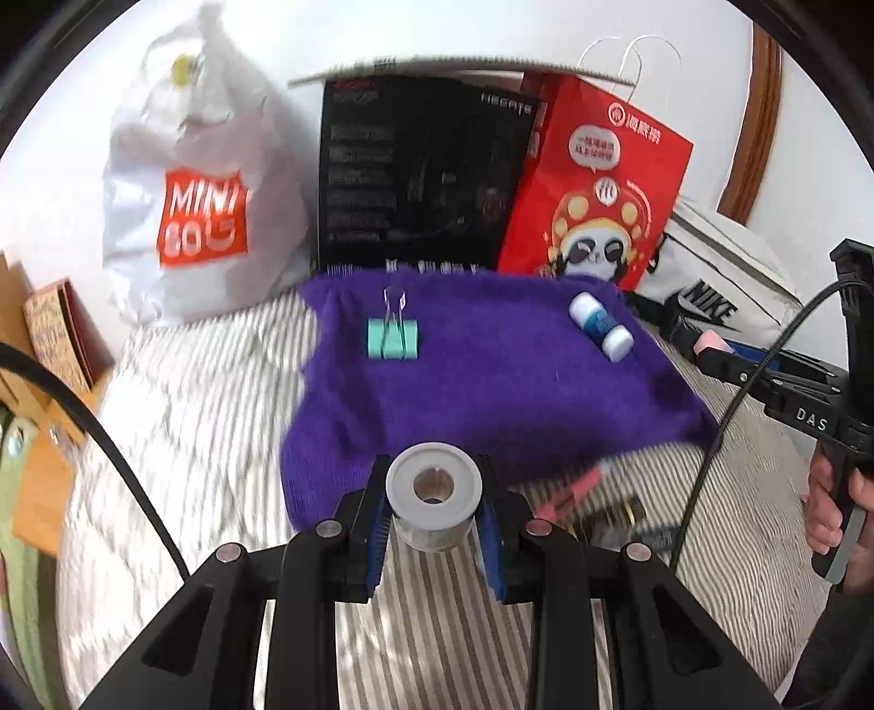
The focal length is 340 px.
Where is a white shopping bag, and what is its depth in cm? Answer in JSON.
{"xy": [205, 230], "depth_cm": 20.1}
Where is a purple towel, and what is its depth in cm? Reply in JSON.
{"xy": [508, 380], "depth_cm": 27.9}
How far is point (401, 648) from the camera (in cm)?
13.7
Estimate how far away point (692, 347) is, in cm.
35.8
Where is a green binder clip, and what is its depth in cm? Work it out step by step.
Location: (393, 338)
Opposite edges: (368, 323), (416, 323)
Span in pixels = 416 − 368 = 48 px
Actual span ≈ 4.0 cm
Depth = focal length × actual span ÷ span in pixels = 340 × 4.0 ÷ 48 = 28.3 cm
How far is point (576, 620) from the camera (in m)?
0.047
